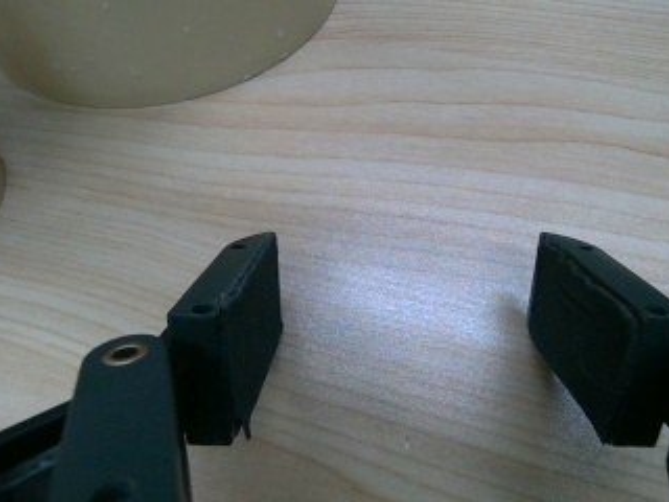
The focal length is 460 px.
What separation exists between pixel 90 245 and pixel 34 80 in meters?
0.061

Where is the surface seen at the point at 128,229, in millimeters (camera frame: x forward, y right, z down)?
(123, -54, -6)

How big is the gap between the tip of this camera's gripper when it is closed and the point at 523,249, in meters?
0.032

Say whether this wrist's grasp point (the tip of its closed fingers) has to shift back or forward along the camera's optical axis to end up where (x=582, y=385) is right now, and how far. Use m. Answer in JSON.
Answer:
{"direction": "back", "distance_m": 0.037}

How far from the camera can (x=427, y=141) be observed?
0.132 meters

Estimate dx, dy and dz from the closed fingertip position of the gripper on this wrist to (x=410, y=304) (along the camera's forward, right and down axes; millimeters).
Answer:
(-4, 1, 4)

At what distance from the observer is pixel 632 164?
124 millimetres

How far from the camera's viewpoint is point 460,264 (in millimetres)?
112

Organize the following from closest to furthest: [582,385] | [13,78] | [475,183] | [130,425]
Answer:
[130,425]
[582,385]
[475,183]
[13,78]

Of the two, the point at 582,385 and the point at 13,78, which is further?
the point at 13,78

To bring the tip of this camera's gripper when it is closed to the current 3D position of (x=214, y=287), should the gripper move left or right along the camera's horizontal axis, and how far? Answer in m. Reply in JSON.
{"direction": "left", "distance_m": 0.036}

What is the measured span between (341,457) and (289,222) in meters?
0.059

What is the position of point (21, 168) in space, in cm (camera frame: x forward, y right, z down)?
(13.6, -8.9, -2.4)

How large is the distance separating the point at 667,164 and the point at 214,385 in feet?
0.439

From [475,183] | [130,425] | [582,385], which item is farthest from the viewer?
[475,183]

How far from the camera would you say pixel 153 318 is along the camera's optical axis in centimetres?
11.0

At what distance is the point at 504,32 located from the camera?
15.5 centimetres

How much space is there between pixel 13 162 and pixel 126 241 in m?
0.048

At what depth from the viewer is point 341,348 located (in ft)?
0.340

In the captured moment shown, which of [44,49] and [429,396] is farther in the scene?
[44,49]

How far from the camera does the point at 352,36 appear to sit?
15.7 centimetres

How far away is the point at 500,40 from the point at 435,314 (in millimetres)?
105

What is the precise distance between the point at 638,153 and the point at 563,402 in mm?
79

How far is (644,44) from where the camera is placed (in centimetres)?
14.8

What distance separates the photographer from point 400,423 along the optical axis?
0.311 ft

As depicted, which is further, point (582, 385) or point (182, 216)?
point (182, 216)

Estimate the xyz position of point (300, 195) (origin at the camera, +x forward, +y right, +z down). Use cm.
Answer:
(12.5, -0.9, -1.5)
